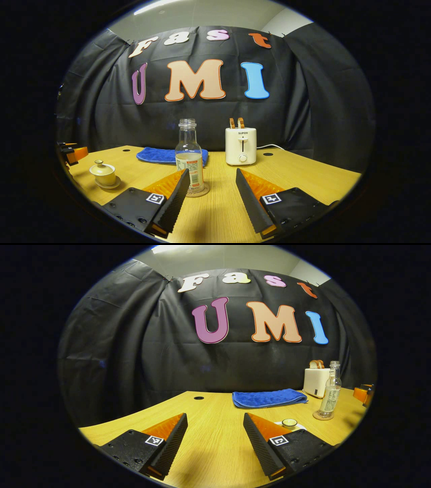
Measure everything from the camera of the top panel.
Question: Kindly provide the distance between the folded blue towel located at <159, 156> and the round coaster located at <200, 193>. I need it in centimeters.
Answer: 31.6 cm

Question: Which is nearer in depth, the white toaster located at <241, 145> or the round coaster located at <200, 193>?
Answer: the round coaster

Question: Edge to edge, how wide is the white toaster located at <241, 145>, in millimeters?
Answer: 116 mm

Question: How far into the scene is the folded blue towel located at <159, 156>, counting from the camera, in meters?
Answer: 0.425 m

